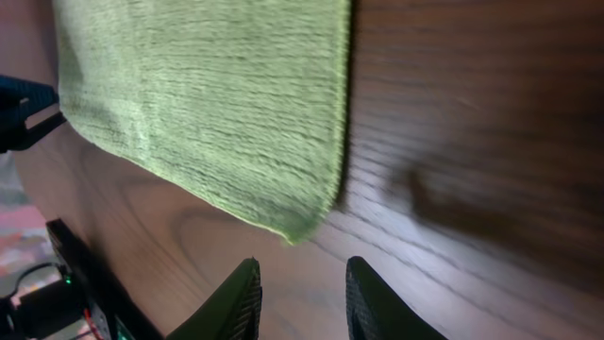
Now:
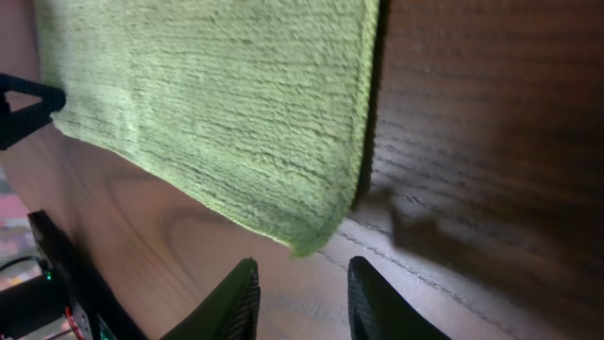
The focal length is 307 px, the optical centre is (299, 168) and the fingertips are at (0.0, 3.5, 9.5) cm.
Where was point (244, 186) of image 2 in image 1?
[244, 185]
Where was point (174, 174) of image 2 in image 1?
[182, 177]
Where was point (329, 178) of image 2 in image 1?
[315, 175]
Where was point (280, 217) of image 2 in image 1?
[275, 210]
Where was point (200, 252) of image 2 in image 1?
[208, 249]
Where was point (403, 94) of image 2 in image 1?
[372, 101]
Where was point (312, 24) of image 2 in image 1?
[295, 43]
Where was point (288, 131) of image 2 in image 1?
[279, 135]
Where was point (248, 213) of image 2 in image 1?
[248, 209]
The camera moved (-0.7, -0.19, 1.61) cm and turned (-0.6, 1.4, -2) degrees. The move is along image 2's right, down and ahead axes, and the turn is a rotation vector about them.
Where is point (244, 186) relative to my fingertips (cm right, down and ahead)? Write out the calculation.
In image 1: (244, 185)
Lens distortion: small
Corrected for the turn = (244, 185) rotated by (0.6, -1.4, 2) degrees = (236, 180)
Shift in x = 236 − 244 = -8 px, too small to triangulate
Depth by eye ≈ 13.9 cm
Right of the camera = (x − centre x) × depth ÷ focal length = (244 − 299) × 13.9 ÷ 307 = -2.5 cm
Down from the camera = (y − centre y) × depth ÷ focal length = (186 − 168) × 13.9 ÷ 307 = 0.8 cm
From the fingertips = (right, down, depth) − fingertips = (-2.5, 0.8, 13.9) − (0.0, 3.5, 9.5) = (-2.5, -2.7, 4.4) cm
Would closing now pinch that exact spot? no
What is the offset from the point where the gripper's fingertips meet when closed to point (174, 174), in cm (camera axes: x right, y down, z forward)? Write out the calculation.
In image 1: (182, 177)
Lens distortion: small
Corrected for the turn = (182, 177) rotated by (0.6, -1.4, 2) degrees = (173, 170)
Shift in y = 170 − 174 = -4 px, too small to triangulate
Depth by eye ≈ 17.3 cm
Right of the camera = (x − centre x) × depth ÷ focal length = (174 − 299) × 17.3 ÷ 307 = -7.0 cm
Down from the camera = (y − centre y) × depth ÷ focal length = (174 − 168) × 17.3 ÷ 307 = 0.3 cm
From the fingertips = (right, down, depth) − fingertips = (-7.0, 0.3, 17.3) − (0.0, 3.5, 9.5) = (-7.0, -3.2, 7.8) cm
Would closing now pinch that exact spot? no
